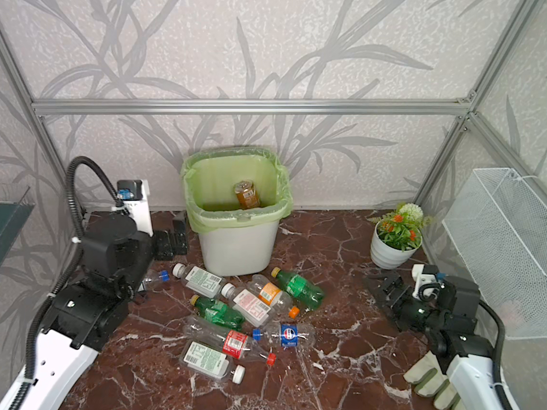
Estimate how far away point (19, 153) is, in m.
0.95
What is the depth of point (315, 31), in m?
0.85
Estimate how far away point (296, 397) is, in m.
0.84
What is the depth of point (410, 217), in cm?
101.8
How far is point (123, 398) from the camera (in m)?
0.84
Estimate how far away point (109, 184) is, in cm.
51.3
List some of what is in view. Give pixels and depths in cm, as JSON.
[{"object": "green bottle yellow cap", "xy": [307, 295], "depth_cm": 96.2}, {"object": "white trash bin", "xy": [236, 251], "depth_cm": 101.1}, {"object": "green bottle", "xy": [217, 313], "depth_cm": 93.9}, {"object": "white wire mesh basket", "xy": [529, 284], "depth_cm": 79.1}, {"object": "green plastic bin liner", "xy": [210, 180], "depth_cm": 102.4}]
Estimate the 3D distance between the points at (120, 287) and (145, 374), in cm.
46.5
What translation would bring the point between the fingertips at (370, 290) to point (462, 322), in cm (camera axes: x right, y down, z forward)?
8.5, 2.8, -20.0
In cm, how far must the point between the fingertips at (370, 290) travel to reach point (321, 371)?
24.1
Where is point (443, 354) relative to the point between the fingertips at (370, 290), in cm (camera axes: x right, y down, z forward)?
3.4, 7.5, -23.0
